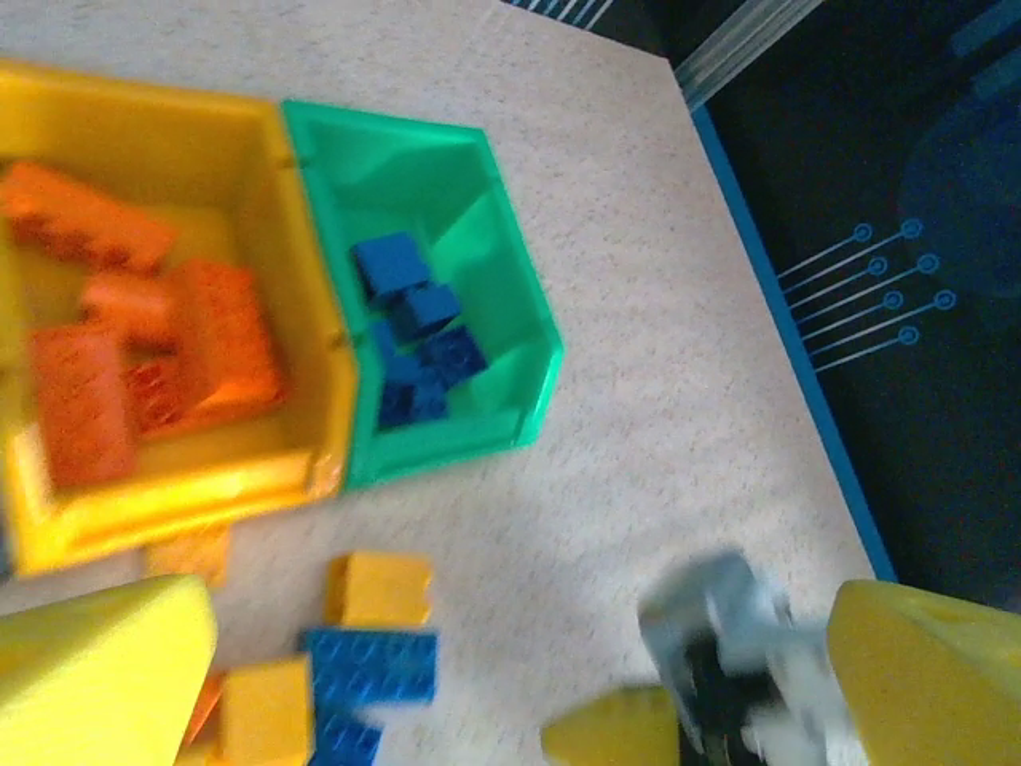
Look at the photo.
Question: If the arm was aimed at the blue brick near [359, 666] but stopped at the orange brick near [58, 214], on which side of its target did it miss, left or right?
Answer: Left

Question: Would moving the orange brick near [58, 214] a bit to the right, as the camera sees it, bring it sideways closer to the blue brick near [359, 666]?
Answer: Yes

